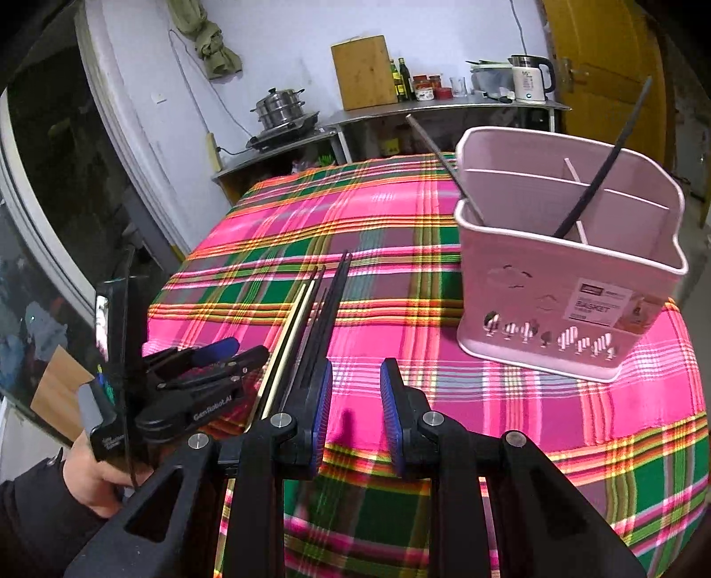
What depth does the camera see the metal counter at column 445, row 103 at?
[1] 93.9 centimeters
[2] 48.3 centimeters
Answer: [1]
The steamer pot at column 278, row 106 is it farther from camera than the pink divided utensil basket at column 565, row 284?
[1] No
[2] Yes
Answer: [2]
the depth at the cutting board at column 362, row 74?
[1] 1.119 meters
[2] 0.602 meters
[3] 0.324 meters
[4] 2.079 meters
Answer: [1]
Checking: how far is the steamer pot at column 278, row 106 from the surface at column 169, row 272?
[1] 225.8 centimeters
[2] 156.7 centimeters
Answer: [2]
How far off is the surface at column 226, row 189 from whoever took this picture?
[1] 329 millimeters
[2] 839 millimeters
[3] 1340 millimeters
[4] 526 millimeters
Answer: [3]
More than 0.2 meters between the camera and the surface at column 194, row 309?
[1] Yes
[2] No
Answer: [1]
